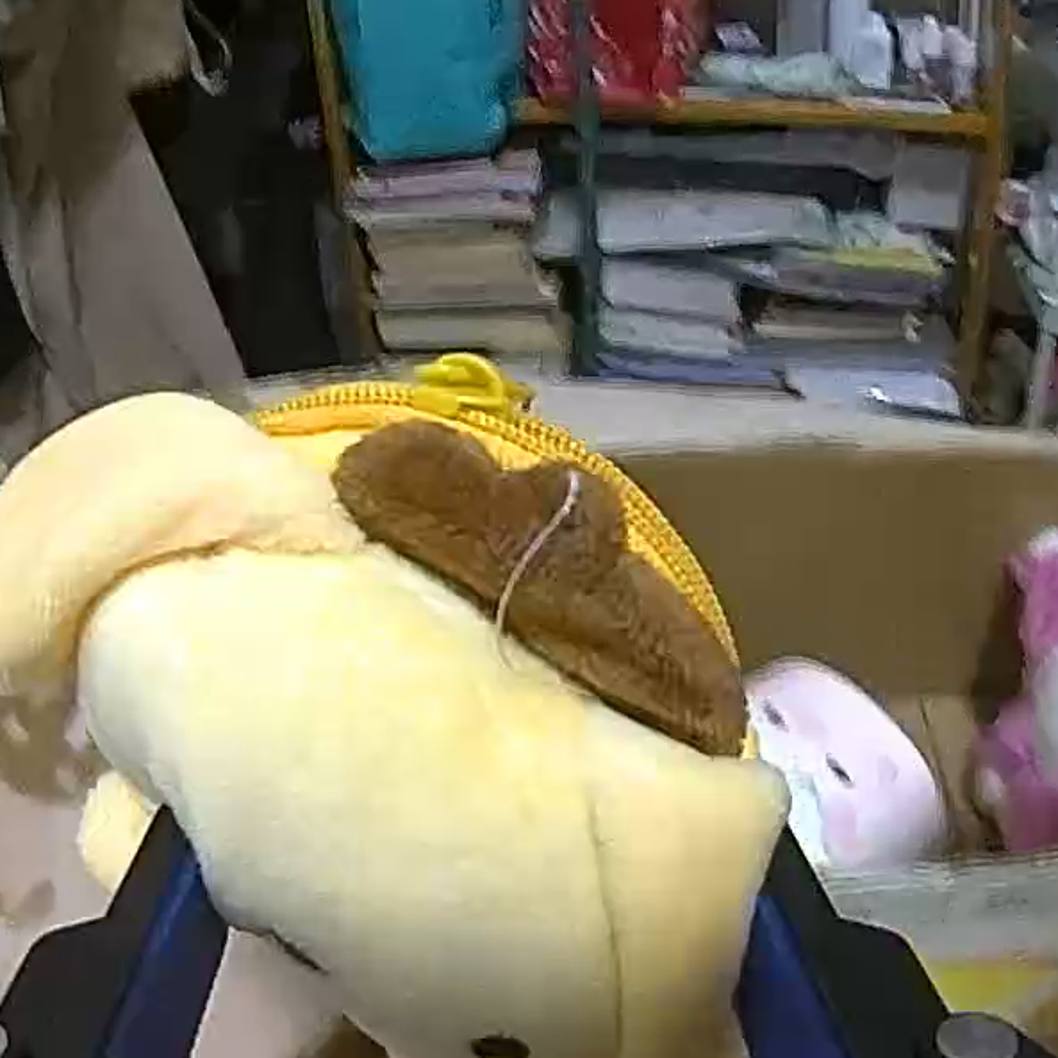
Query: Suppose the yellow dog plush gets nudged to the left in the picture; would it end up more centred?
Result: no
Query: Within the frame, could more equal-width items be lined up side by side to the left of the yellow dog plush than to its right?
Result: no
